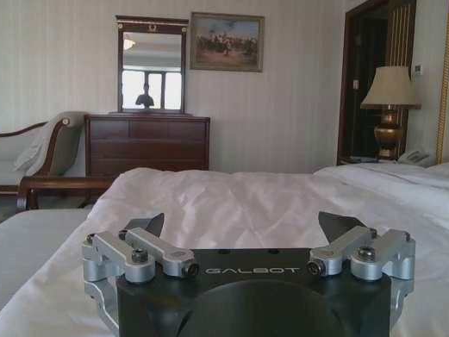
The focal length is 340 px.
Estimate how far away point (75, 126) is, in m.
2.98
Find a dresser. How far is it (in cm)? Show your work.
Pixel: (123, 141)
Opposite edges: (85, 146), (208, 142)
Size in pixels = sqrt((208 - 85)**2 + (146 - 142)**2) = 123 px
Actual size ~ 113.8 cm
Distance from the camera = focal length * actual size / size in pixels = 340 * 113.8 / 123 = 314.6 cm
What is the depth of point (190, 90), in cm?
370.2
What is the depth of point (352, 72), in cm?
379.8
